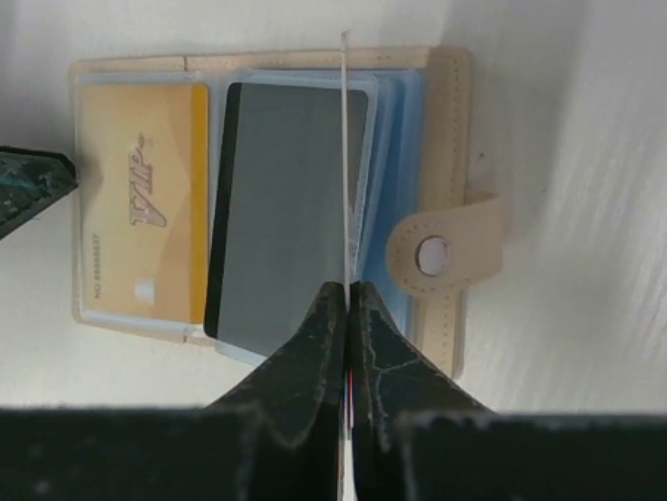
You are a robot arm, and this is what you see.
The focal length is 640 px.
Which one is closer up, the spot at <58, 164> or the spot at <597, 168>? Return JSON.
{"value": "spot at <597, 168>"}

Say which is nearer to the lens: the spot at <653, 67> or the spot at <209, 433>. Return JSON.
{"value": "spot at <209, 433>"}

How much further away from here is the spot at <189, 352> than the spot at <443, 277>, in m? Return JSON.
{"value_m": 0.081}

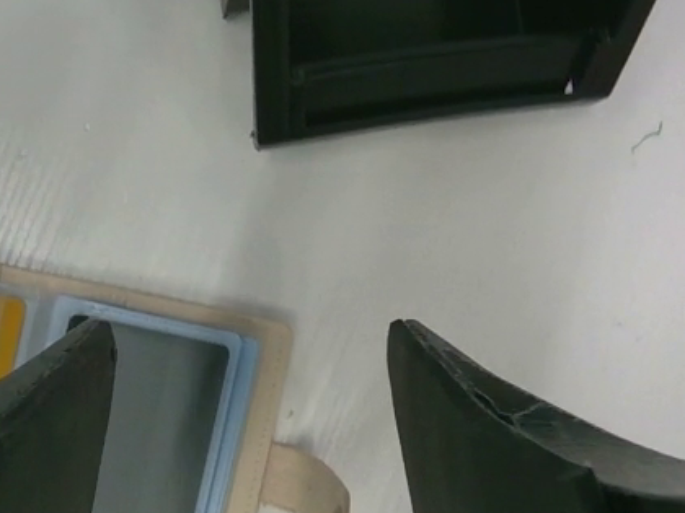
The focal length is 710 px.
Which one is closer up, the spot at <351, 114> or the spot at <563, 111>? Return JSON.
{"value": "spot at <351, 114>"}

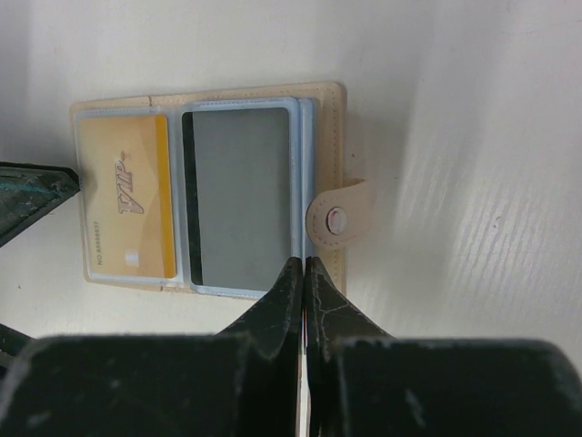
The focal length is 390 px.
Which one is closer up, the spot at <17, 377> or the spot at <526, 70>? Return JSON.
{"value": "spot at <17, 377>"}

